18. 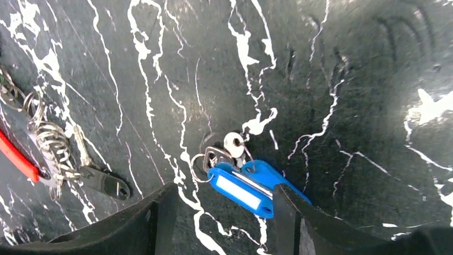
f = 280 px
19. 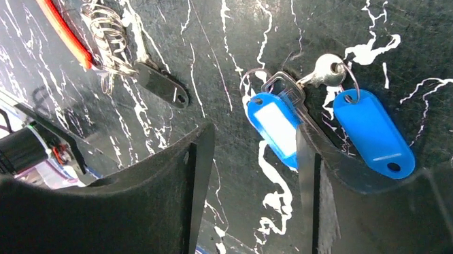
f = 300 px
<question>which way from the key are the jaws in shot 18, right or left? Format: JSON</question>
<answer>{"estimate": "right"}</answer>
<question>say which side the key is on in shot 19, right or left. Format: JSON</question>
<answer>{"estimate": "right"}</answer>
